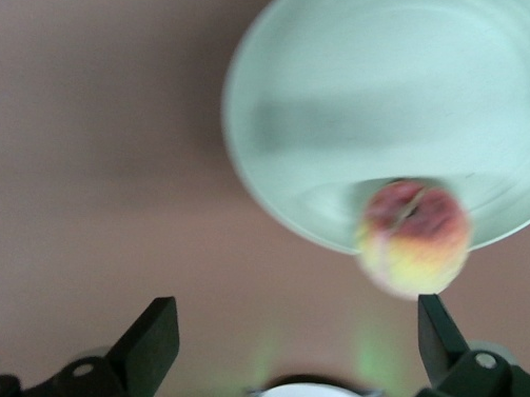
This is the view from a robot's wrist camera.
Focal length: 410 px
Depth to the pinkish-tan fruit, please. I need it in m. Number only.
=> 0.245
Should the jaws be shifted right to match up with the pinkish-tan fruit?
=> yes
